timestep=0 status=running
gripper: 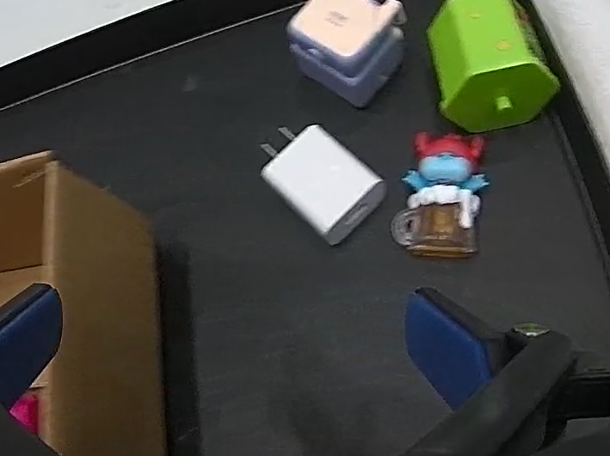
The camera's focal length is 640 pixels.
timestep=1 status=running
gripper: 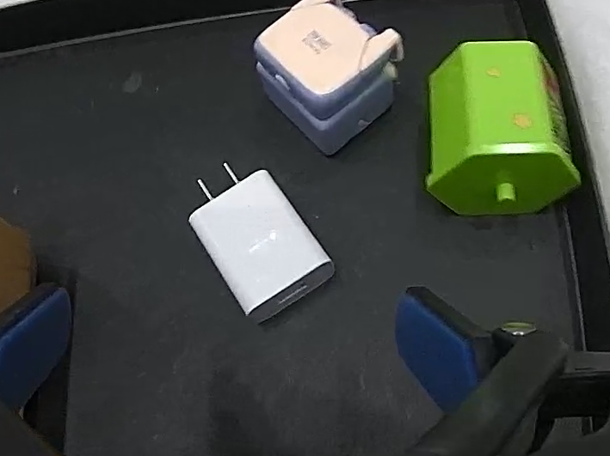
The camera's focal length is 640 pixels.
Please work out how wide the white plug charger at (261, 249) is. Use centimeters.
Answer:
Approximately 3.6 cm
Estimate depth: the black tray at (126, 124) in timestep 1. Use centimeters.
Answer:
Approximately 30.1 cm
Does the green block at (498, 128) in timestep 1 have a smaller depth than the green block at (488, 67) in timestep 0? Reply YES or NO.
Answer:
YES
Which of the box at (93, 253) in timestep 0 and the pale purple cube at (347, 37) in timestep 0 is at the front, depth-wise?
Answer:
The box
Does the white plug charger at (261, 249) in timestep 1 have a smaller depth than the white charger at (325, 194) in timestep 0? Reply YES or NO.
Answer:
YES
